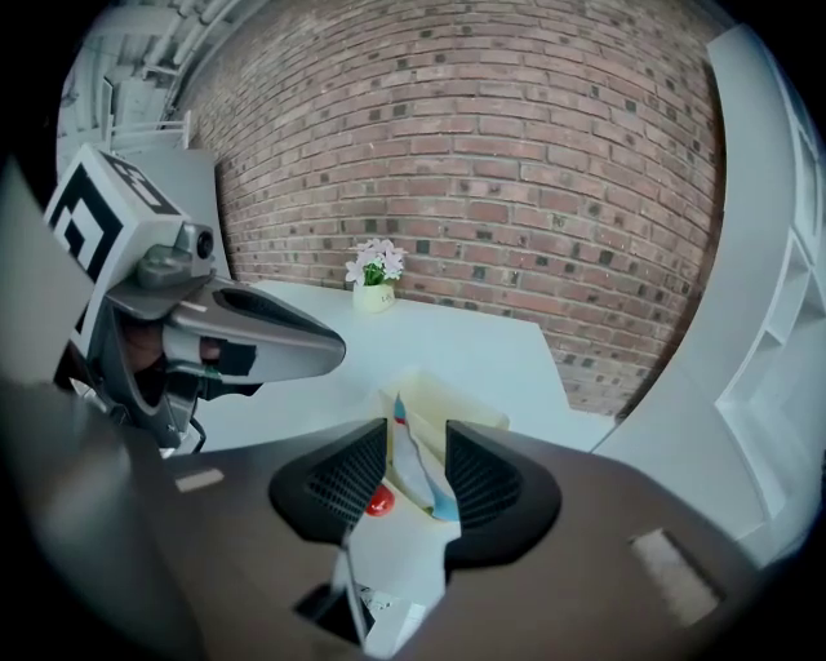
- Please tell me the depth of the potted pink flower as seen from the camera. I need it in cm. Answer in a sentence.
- The distance from the camera to the potted pink flower comes out to 46.0 cm.
